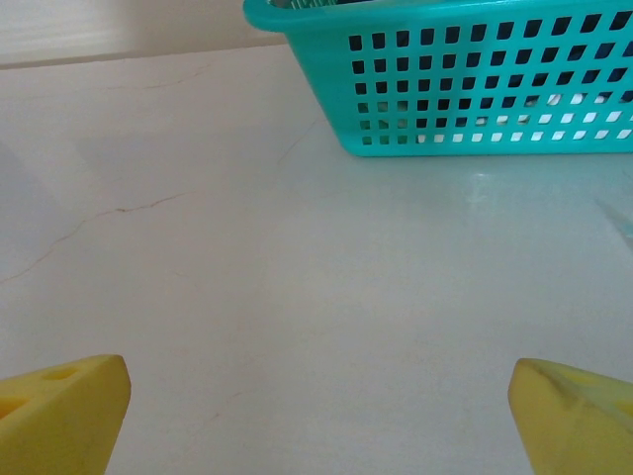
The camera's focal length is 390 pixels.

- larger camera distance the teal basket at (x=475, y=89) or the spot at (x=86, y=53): spot at (x=86, y=53)
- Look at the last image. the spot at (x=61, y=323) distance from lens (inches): 8
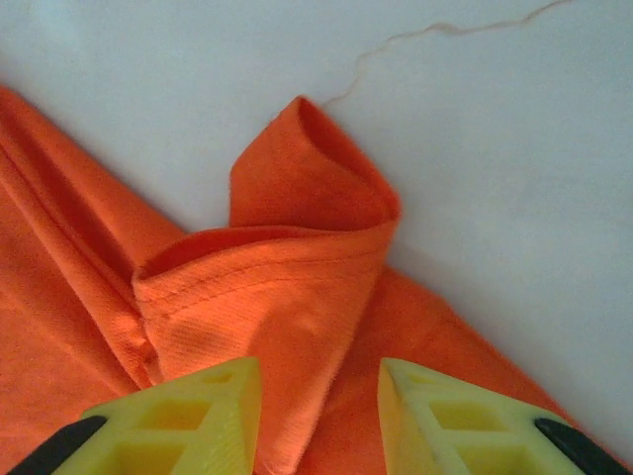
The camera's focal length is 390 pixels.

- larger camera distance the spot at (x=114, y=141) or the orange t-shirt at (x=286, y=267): spot at (x=114, y=141)
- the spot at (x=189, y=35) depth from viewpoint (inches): 5
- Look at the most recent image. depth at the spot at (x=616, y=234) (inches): 5
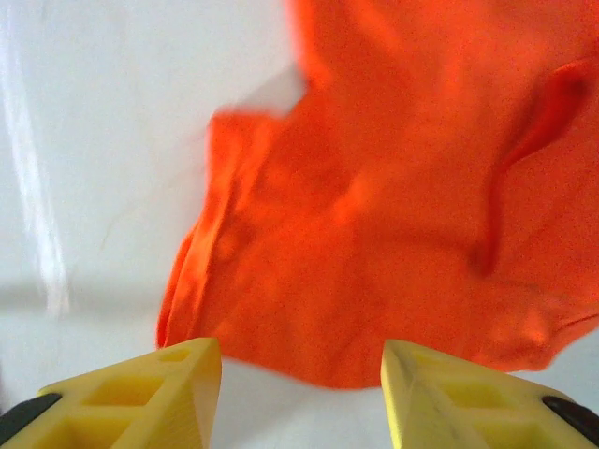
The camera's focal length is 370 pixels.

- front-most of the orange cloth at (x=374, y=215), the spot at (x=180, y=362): spot at (x=180, y=362)
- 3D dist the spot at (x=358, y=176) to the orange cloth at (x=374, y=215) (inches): 1
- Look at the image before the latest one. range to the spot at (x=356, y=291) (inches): 5
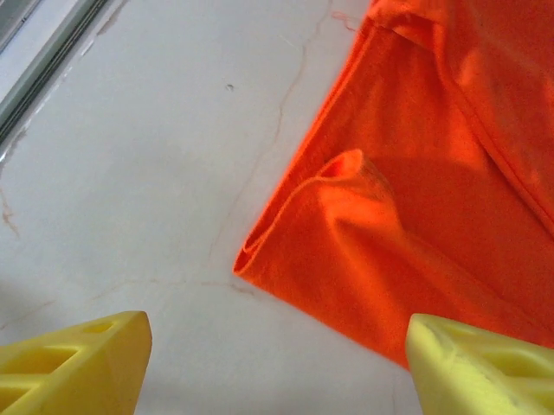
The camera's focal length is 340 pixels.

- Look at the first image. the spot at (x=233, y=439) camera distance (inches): 6
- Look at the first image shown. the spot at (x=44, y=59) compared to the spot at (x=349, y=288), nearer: spot at (x=349, y=288)
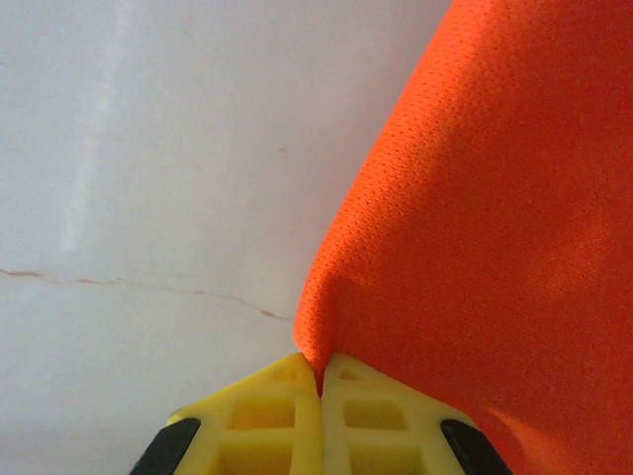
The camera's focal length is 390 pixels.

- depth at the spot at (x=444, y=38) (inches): 4
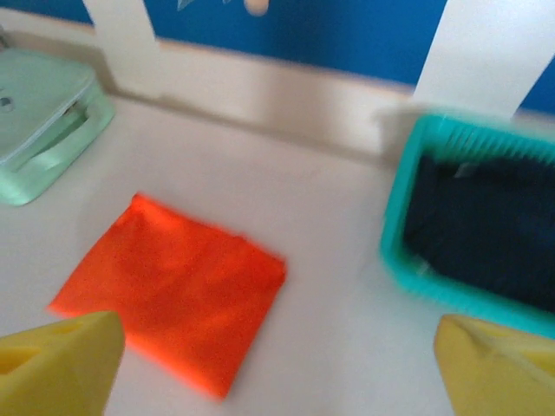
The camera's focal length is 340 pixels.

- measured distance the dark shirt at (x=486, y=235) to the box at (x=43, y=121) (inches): 25
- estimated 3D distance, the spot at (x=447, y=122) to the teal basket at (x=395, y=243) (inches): 8
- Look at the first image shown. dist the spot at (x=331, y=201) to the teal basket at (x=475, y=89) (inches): 4
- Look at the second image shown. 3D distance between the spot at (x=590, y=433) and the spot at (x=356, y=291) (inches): 4
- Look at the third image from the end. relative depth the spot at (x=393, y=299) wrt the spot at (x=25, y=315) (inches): 2
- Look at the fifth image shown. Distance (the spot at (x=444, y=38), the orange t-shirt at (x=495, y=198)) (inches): 2
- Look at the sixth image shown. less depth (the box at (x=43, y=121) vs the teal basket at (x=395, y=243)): teal basket
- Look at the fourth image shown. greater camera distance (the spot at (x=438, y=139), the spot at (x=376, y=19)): spot at (x=438, y=139)
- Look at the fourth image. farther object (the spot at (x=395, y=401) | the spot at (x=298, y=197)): spot at (x=395, y=401)
